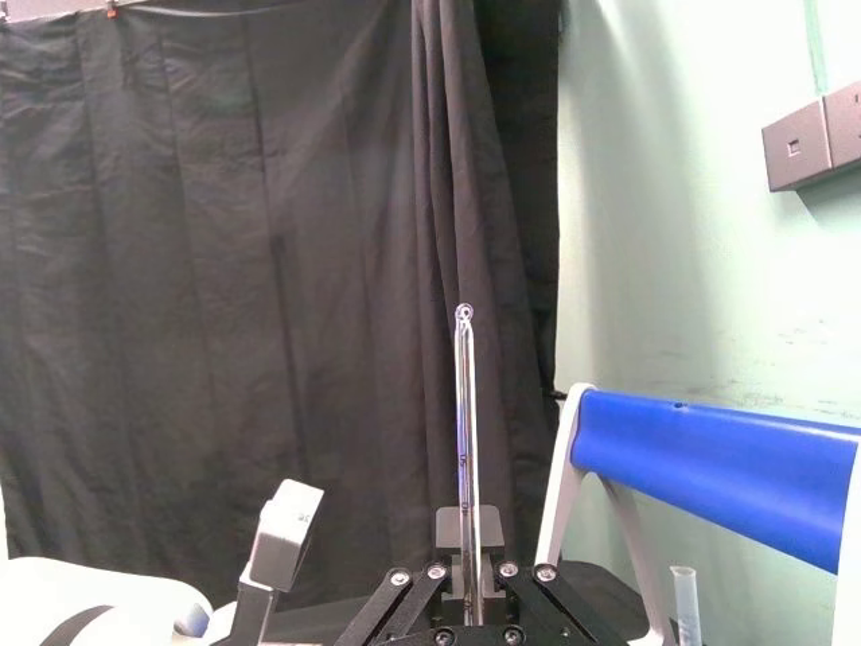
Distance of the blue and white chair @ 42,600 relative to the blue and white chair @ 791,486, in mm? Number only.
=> 465
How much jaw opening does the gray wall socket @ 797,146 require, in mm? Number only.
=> 76
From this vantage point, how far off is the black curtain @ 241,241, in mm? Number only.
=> 1172
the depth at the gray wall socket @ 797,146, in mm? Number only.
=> 637
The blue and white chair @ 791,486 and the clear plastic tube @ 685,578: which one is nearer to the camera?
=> blue and white chair
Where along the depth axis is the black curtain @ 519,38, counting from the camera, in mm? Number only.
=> 1156
